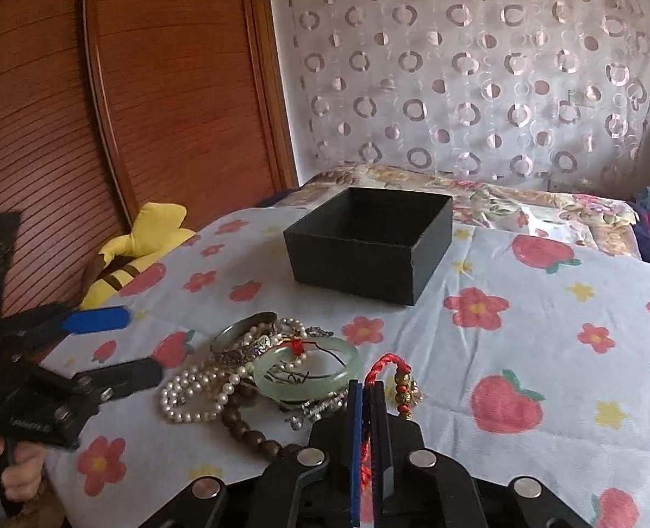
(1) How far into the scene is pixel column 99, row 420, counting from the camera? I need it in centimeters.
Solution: 21.5 centimeters
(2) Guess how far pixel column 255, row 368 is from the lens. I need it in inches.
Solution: 8.5 inches
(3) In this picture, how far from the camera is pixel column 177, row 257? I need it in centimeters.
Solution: 45.8 centimeters
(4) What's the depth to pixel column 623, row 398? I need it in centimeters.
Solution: 14.6 centimeters
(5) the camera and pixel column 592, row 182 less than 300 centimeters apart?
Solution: yes
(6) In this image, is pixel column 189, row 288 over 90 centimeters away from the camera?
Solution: no
